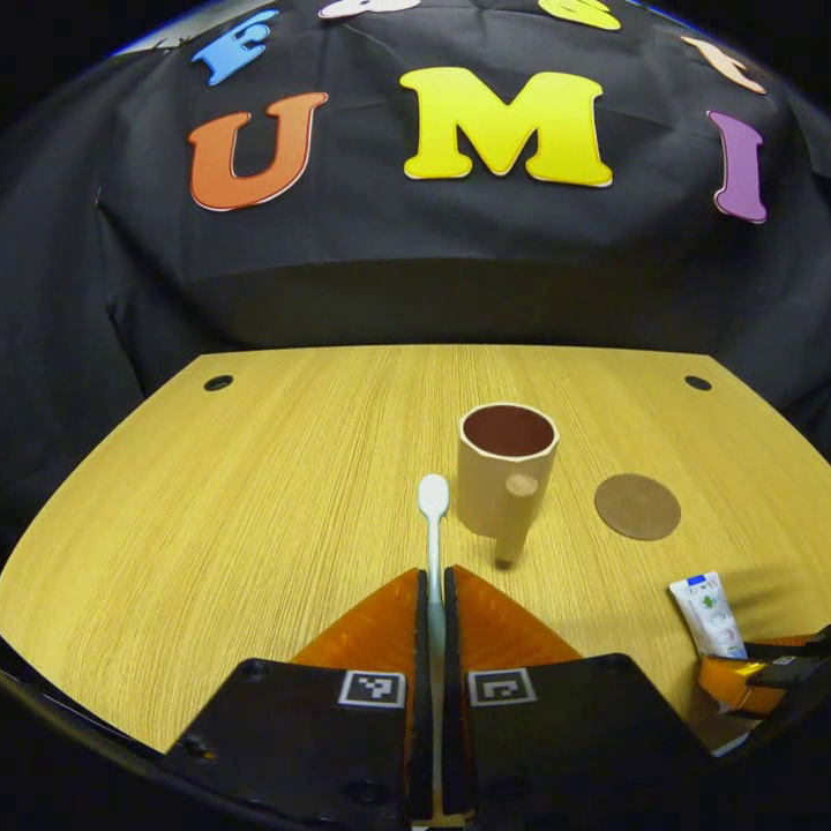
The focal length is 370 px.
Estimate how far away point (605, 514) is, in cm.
30.1
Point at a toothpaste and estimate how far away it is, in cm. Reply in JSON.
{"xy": [700, 596], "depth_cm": 20.1}
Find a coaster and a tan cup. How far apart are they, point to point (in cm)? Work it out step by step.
Coaster: at (638, 506), depth ≈ 30.5 cm
Tan cup: at (510, 434), depth ≈ 30.2 cm
Difference across the image ≈ 15.1 cm
Depth difference = 30.5 - 30.2 = 0.3 cm
Straight-line distance = √(difference across the image² + depth difference²) = √(15.1² + 0.3²) = 15.1 cm
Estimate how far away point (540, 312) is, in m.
0.588
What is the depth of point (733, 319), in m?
0.534
